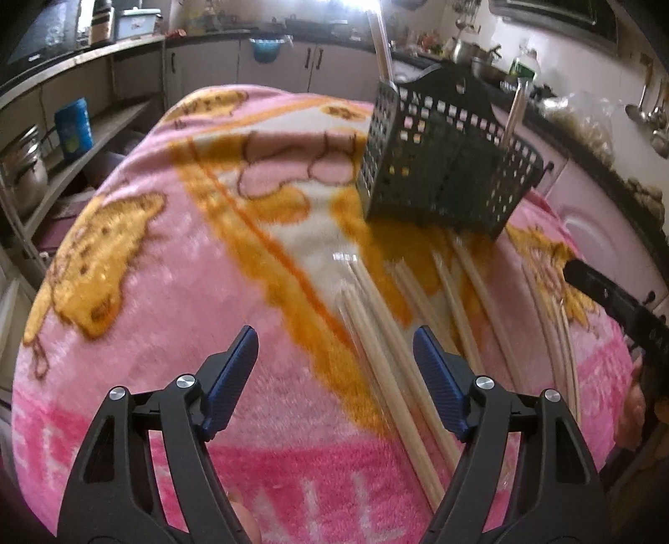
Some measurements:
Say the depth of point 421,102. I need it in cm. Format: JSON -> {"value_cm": 21.1}
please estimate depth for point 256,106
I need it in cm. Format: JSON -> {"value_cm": 40.2}
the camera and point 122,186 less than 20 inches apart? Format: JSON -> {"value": true}
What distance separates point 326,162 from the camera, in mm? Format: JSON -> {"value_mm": 294}
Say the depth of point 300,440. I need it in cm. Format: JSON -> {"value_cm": 11.3}
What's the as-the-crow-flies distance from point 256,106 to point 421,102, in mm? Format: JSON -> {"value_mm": 330}
